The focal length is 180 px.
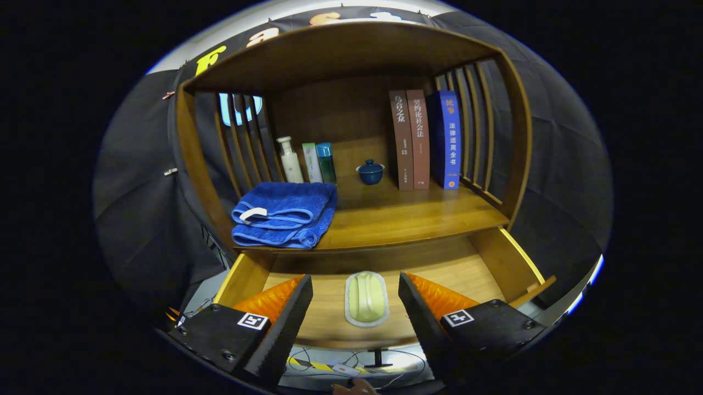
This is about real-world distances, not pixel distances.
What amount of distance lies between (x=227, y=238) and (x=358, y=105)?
50.3 cm

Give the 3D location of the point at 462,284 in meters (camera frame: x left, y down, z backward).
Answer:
(-0.197, 0.169, -0.259)

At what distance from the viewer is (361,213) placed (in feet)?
1.121

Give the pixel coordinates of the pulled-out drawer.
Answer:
(516,262)

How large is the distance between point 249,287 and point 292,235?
0.168 metres

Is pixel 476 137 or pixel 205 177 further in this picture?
pixel 476 137

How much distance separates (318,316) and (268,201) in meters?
0.259

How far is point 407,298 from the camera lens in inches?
4.38

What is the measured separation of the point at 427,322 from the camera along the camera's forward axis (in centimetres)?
6.8

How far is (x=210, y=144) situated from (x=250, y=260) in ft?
3.059

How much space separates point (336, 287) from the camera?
31.4 cm

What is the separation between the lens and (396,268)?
1.107 ft

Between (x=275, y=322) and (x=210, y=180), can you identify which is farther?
(x=210, y=180)

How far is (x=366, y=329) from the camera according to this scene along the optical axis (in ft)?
0.723

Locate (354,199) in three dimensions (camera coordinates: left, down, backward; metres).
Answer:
(0.003, -0.013, -0.400)

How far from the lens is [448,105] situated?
0.280m

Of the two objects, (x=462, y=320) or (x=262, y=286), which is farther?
(x=262, y=286)

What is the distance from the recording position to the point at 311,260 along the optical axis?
0.390 metres
